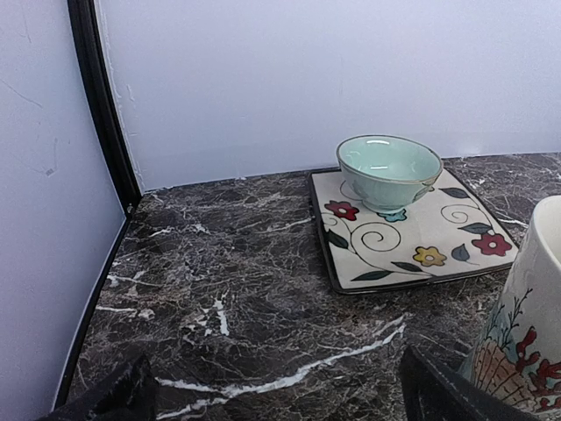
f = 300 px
Q1. Ignoring the half of the frame that the cup is missing from, which half remains to look at, left or right?
A1. right

Q2. Should a person facing the camera turn left to look at the cup?
A2. yes

Q3. Should someone behind the camera, looking the same way, grab the teal bowl at (390, 170) with their right or left hand to avoid reaching across their body?
A3. right

